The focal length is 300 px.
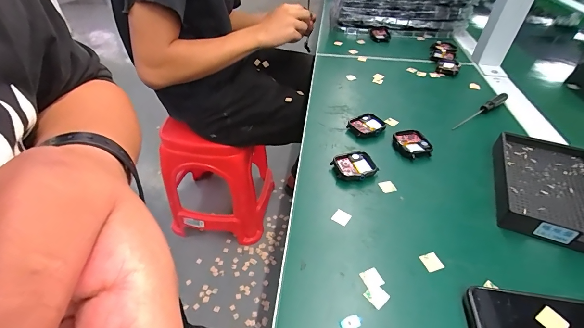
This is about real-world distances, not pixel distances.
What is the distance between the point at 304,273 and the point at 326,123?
0.732ft

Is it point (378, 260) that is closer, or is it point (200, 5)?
point (378, 260)

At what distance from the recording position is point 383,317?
0.223 m

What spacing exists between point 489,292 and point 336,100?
319 mm

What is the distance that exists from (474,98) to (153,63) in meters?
0.578

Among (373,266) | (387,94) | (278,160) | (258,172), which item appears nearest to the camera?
(373,266)

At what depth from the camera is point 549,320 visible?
0.208 meters

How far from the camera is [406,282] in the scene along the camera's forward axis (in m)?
0.244

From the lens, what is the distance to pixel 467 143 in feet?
1.233

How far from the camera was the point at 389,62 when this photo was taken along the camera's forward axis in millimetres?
568

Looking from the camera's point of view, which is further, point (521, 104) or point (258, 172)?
point (258, 172)

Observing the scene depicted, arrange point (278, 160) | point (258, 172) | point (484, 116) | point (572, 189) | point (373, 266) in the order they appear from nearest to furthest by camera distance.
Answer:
point (373, 266) < point (572, 189) < point (484, 116) < point (258, 172) < point (278, 160)

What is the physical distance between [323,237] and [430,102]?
316 mm

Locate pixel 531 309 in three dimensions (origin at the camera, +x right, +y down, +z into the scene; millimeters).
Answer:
(176, 107, 215)

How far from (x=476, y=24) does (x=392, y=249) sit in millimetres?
614

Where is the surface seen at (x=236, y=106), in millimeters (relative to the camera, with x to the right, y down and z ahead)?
(-142, -148, 761)

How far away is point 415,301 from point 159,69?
0.586 metres

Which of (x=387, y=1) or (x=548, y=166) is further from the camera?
(x=387, y=1)

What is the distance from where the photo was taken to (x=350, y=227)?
11.15 inches

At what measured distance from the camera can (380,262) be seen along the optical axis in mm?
256

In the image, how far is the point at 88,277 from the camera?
0.099m

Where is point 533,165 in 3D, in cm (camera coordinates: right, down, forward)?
(26.7, 0.1, 32.5)

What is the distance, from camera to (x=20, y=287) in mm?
80
